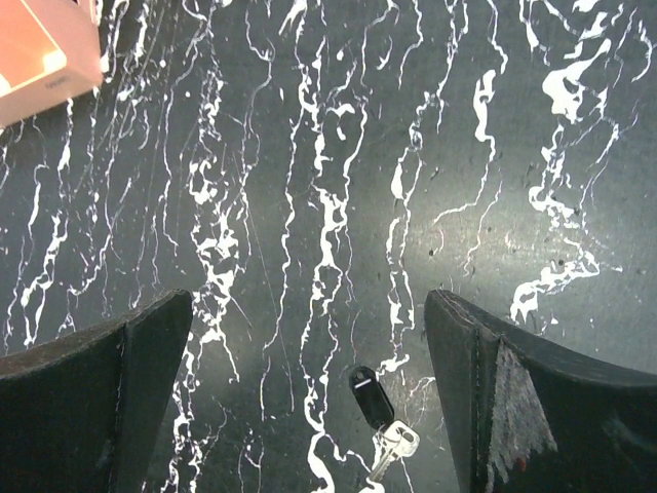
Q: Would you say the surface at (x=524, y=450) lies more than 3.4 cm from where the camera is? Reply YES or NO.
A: YES
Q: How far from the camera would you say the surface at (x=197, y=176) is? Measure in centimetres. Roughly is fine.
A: 38 cm
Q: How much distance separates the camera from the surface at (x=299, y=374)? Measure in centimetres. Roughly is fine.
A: 33 cm
